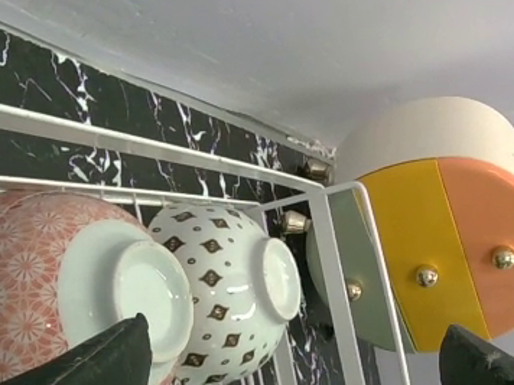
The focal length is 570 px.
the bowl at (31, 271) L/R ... left
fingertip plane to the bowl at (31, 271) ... 39mm
